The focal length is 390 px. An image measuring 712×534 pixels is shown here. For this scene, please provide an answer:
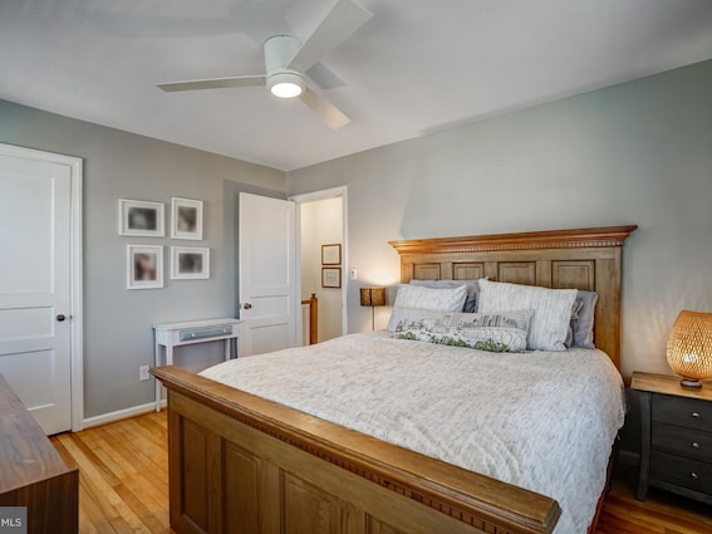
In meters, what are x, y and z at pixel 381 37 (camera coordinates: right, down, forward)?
(0.13, -1.19, 2.05)

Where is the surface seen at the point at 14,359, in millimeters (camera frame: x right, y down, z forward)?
(-2480, 674, 2765)

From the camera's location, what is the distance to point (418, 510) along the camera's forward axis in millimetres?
989

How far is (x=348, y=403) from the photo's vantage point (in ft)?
4.62

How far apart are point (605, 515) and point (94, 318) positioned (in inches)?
146

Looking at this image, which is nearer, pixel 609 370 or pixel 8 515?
pixel 8 515

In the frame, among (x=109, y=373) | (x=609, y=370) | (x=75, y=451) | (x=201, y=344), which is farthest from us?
(x=201, y=344)

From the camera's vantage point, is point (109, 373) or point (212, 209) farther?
point (212, 209)

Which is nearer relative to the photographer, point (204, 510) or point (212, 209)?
point (204, 510)

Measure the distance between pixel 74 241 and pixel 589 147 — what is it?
12.7 feet

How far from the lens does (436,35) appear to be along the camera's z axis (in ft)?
6.74

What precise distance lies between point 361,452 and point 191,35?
2.10m

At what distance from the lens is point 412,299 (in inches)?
121

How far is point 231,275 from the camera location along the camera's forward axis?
4117 mm

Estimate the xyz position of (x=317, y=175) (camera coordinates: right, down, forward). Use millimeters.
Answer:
(-442, -1028, 4405)

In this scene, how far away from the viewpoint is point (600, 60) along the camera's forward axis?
2.36 m

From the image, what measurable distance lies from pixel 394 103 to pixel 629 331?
87.3 inches

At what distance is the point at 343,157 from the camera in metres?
4.17

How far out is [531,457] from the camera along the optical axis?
1.09 meters

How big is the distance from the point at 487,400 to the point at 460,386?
178 millimetres

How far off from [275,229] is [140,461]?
2537mm

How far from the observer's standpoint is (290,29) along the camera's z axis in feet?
6.41

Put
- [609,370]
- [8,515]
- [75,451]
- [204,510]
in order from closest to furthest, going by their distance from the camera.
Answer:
[8,515], [204,510], [609,370], [75,451]
